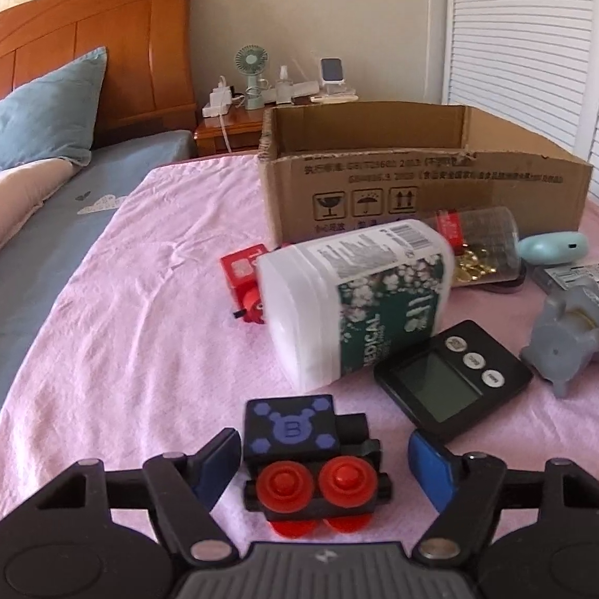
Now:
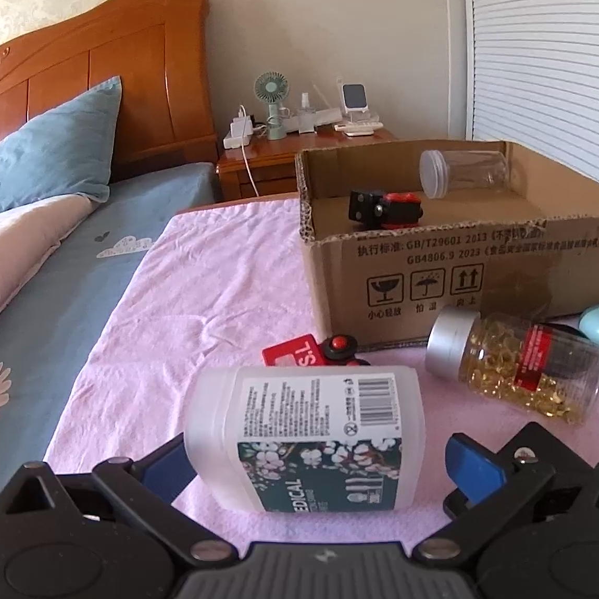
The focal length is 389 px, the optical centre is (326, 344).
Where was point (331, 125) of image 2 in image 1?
[308, 97]
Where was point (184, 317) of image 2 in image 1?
[156, 244]
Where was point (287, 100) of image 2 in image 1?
[267, 72]
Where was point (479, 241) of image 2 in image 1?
[413, 166]
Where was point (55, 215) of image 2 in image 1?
[38, 176]
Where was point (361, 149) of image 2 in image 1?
[326, 107]
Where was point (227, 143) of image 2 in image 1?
[206, 112]
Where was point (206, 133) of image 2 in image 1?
[185, 102]
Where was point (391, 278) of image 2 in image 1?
[334, 195]
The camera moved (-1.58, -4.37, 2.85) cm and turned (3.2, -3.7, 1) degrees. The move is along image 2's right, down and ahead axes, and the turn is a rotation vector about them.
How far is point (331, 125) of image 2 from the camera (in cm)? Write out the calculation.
Match in image 1: (308, 97)
Lens distortion: too large to triangulate
Estimated depth ~ 103.7 cm
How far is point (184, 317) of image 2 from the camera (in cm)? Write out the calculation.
Match in image 1: (156, 244)
Lens distortion: too large to triangulate
Estimated depth ~ 27.4 cm
